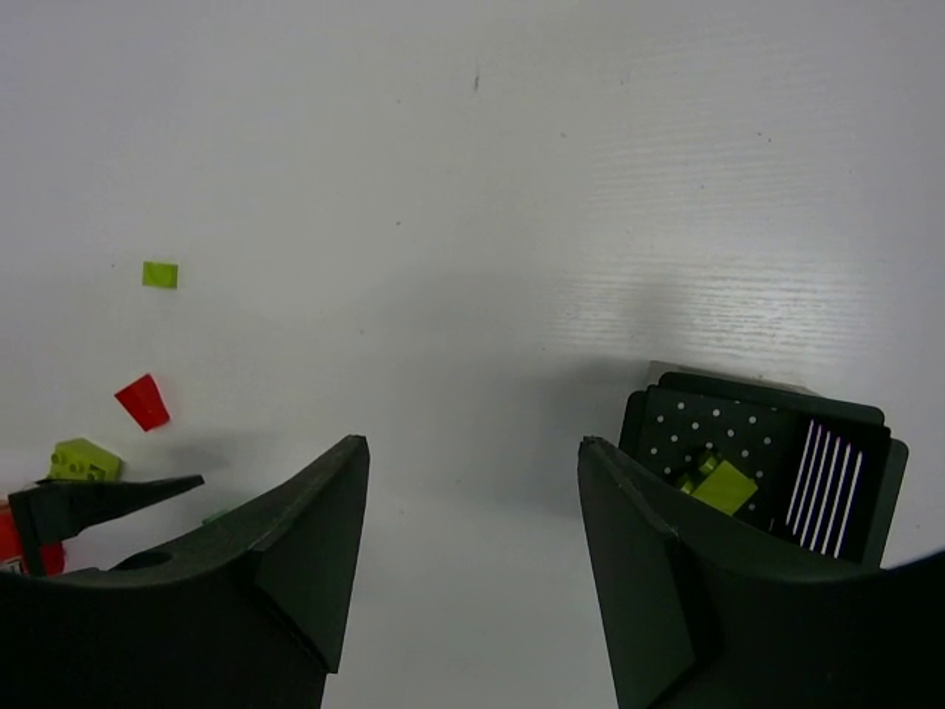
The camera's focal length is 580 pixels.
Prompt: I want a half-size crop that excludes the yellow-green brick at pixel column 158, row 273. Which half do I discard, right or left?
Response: left

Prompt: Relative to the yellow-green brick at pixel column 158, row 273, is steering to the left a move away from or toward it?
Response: toward

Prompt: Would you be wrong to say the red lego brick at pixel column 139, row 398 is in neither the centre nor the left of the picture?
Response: yes

